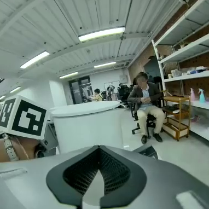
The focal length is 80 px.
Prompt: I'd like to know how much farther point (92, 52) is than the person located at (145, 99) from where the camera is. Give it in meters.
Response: Around 1.91 metres deeper.

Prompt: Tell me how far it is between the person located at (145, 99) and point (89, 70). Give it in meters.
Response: Around 4.24 metres, point to point.

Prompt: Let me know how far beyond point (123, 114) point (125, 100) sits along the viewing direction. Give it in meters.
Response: 0.57 metres more distance.

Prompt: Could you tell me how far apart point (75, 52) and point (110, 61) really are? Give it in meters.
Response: Somewhere around 2.04 metres.

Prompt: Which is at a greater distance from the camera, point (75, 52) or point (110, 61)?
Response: Point (110, 61) is deeper.

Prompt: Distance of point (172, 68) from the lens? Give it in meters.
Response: Approximately 1.77 metres.

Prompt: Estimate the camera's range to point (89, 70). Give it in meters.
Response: Roughly 4.72 metres from the viewpoint.

